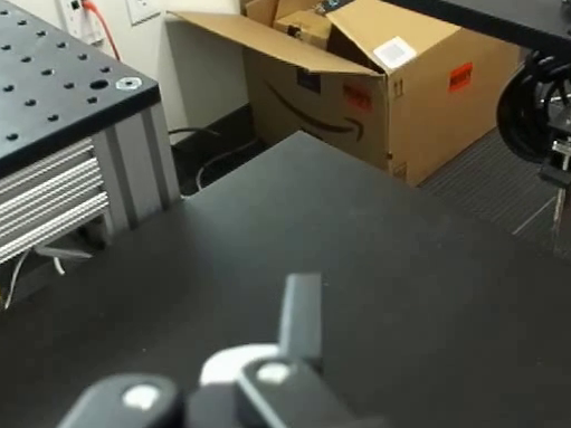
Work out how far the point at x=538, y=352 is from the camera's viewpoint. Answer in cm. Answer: About 40.7 cm.
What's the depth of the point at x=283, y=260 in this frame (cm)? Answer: About 47.7 cm.
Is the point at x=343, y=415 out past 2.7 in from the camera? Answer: Yes.
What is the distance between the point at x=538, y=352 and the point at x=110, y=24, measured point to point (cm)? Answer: About 110.9 cm.
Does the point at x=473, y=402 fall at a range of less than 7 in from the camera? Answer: No.
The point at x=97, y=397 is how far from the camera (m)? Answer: About 0.114 m.
